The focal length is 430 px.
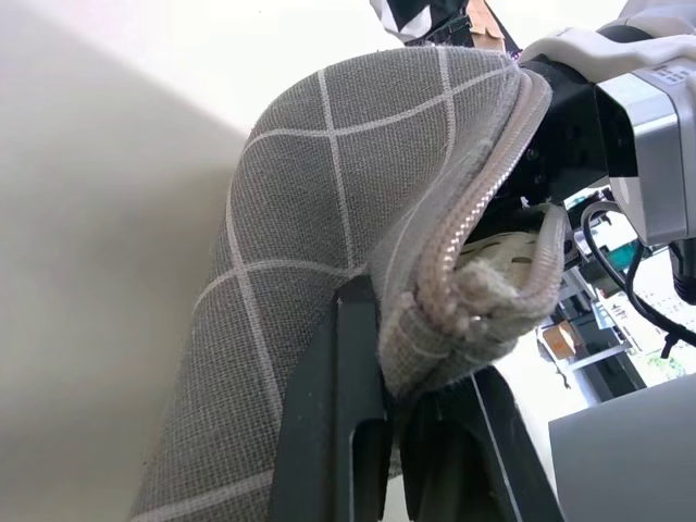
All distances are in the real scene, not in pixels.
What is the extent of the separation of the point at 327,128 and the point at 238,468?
8.5cm

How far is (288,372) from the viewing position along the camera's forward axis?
0.263 feet

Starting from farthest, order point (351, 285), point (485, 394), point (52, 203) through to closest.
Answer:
1. point (52, 203)
2. point (351, 285)
3. point (485, 394)

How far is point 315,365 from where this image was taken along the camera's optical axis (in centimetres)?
6.4

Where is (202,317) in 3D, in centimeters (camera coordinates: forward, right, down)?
(9.0, -3.0, 1.1)

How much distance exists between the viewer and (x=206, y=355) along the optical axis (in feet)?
0.268

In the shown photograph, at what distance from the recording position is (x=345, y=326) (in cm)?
6.9

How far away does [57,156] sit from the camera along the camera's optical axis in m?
0.141

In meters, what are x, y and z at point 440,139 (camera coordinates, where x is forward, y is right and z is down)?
(0.108, 0.024, -0.031)

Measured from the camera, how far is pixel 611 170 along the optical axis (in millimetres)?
136

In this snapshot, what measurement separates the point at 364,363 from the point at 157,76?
7.67 inches

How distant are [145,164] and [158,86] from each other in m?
0.053

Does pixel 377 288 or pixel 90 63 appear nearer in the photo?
pixel 377 288

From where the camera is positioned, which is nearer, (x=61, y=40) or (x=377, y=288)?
(x=377, y=288)

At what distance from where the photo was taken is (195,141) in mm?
197

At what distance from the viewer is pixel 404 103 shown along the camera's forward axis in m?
0.116

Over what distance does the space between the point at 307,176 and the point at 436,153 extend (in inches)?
1.32

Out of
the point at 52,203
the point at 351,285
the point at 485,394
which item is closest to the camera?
the point at 485,394

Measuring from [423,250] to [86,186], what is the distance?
0.129 m

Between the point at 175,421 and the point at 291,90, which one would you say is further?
the point at 291,90

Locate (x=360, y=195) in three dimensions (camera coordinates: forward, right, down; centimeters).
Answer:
(11.3, 0.3, -1.8)

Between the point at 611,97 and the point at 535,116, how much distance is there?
4.8 cm

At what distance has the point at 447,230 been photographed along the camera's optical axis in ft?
0.215
